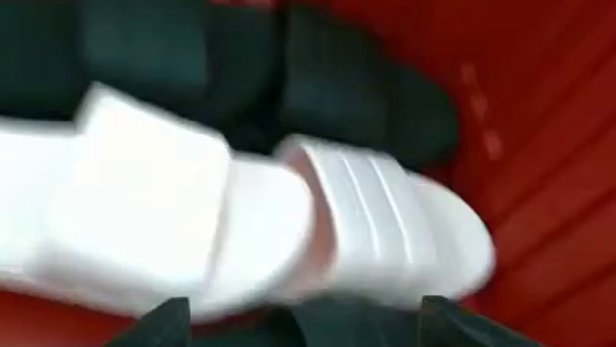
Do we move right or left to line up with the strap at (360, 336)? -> right
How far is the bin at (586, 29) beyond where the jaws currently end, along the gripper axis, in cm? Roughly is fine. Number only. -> 19
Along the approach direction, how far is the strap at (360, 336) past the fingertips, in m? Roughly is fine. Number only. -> 0.11
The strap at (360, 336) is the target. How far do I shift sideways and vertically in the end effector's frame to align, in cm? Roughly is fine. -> right 4 / down 8
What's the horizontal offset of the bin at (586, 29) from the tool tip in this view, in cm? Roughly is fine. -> right 16
